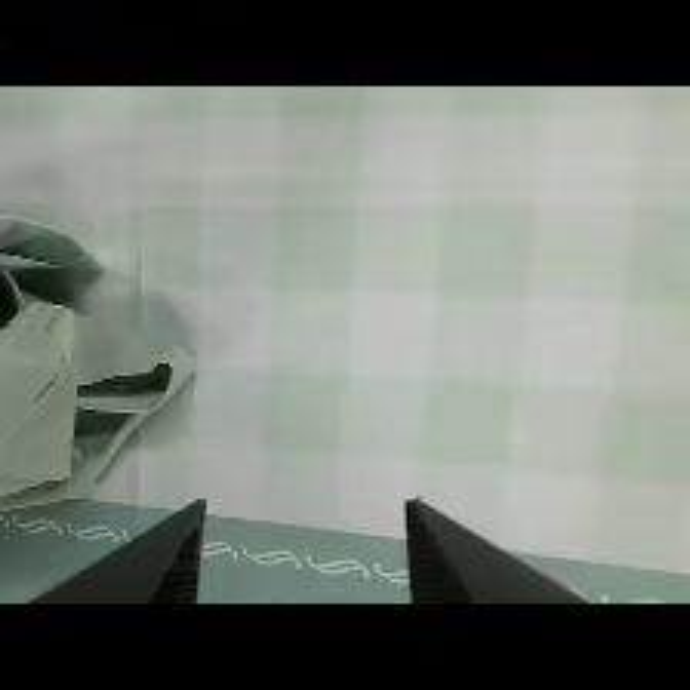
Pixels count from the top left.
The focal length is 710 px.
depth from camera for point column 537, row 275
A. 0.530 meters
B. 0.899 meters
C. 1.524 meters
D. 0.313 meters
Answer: D.
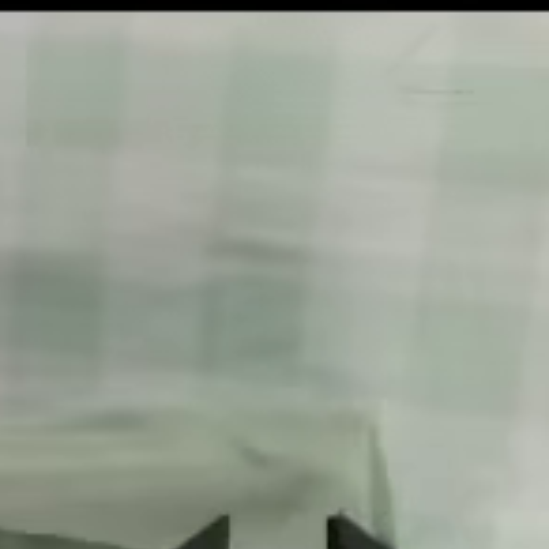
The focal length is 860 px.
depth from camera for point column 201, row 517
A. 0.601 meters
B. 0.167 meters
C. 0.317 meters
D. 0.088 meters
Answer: C.
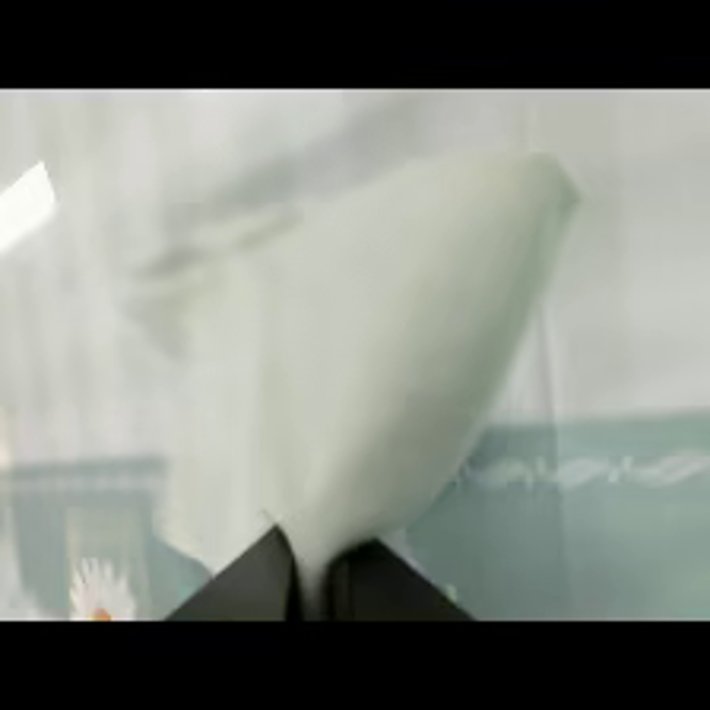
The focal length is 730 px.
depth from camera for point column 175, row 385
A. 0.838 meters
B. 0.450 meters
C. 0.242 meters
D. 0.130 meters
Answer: B.
